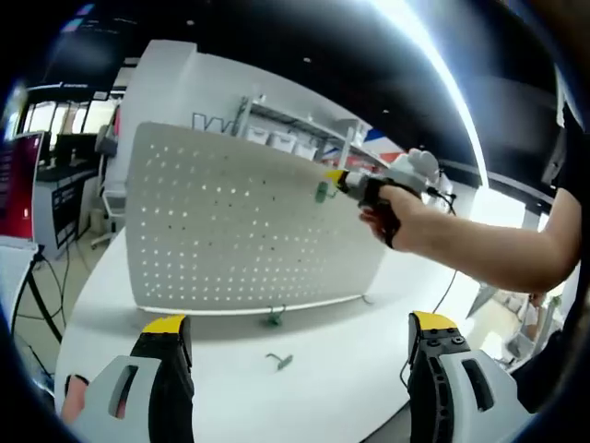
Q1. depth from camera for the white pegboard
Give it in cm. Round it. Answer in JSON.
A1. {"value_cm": 32}

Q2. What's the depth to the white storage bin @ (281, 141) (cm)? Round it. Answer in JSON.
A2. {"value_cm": 215}

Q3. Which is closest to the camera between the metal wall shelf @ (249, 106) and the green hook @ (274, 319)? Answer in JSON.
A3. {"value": "green hook"}

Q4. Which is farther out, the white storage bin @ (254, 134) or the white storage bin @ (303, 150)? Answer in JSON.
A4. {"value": "white storage bin @ (303, 150)"}

